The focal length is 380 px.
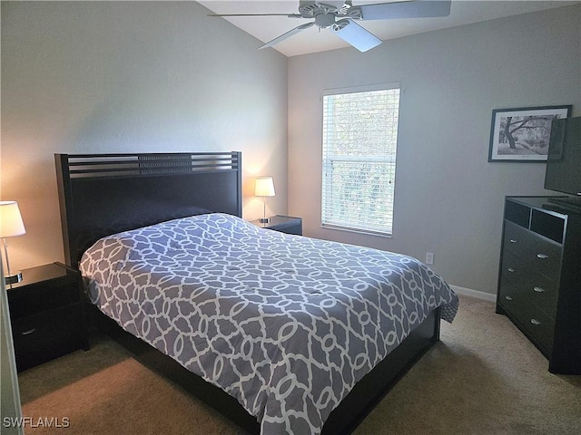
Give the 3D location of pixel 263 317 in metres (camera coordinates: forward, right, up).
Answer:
(1.80, -0.13, -0.48)

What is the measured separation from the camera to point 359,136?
13.9 feet

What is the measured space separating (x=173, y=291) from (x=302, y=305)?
0.80 m

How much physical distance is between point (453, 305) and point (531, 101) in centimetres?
183

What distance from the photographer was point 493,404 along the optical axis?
2135mm

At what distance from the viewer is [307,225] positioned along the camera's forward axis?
15.9ft

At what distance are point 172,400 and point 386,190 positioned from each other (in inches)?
115

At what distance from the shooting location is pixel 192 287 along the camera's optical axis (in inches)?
85.1

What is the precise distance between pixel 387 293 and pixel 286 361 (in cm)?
85

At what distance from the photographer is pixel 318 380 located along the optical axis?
1.63 m

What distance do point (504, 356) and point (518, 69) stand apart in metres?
2.32

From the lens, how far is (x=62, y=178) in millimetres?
2723

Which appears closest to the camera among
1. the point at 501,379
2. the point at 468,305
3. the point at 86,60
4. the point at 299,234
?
the point at 501,379

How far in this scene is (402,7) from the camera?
216 cm

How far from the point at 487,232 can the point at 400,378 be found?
6.02 ft

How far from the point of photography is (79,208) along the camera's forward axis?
2828 millimetres

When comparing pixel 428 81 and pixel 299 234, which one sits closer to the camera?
pixel 428 81

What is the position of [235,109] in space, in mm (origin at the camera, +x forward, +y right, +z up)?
(4098, -592, 1169)

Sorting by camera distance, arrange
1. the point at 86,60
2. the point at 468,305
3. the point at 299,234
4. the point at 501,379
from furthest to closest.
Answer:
the point at 299,234 → the point at 468,305 → the point at 86,60 → the point at 501,379

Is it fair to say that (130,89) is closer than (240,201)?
Yes

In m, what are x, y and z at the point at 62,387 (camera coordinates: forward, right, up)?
(2.30, -1.38, -1.03)

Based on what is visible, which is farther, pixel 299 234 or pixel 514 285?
pixel 299 234

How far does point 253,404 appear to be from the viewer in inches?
65.2
